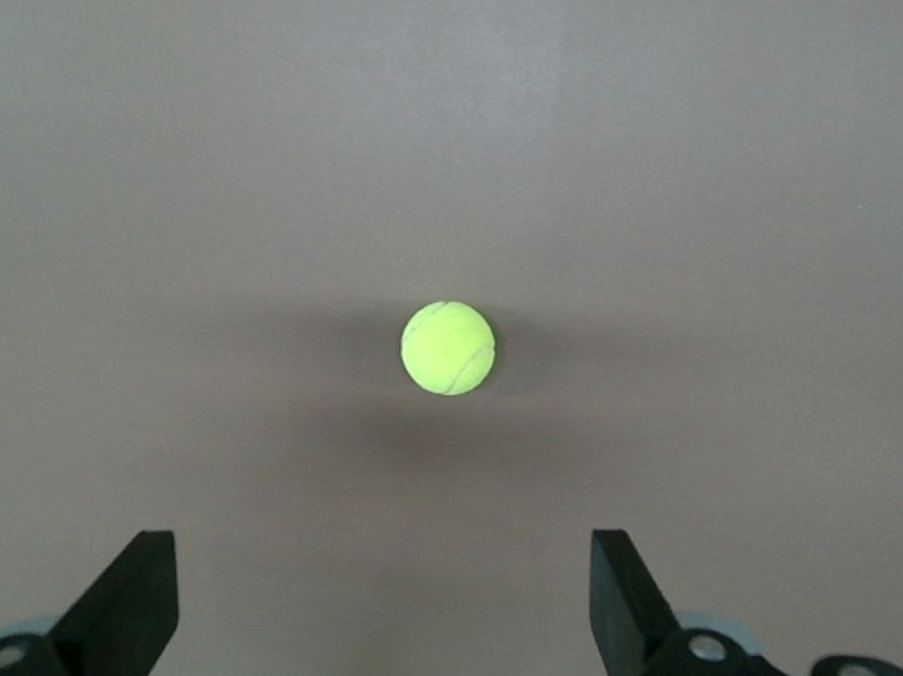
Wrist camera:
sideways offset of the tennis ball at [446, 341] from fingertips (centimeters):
right 2
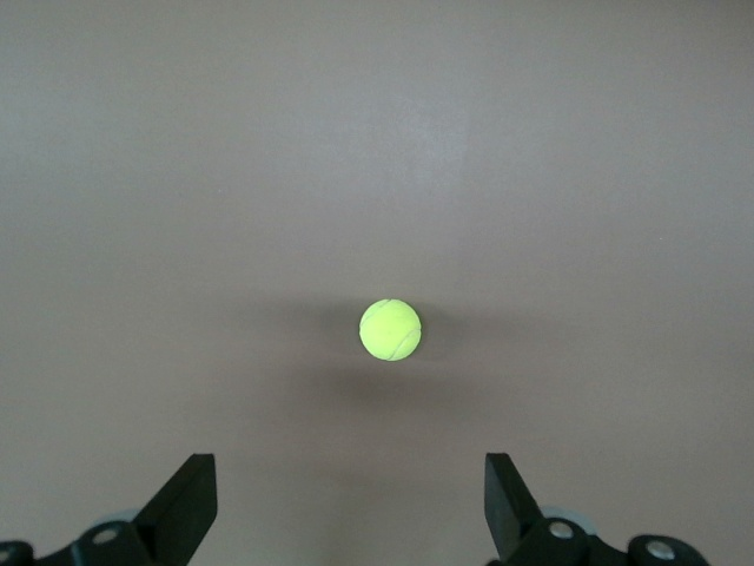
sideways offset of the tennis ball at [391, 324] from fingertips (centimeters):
right 2
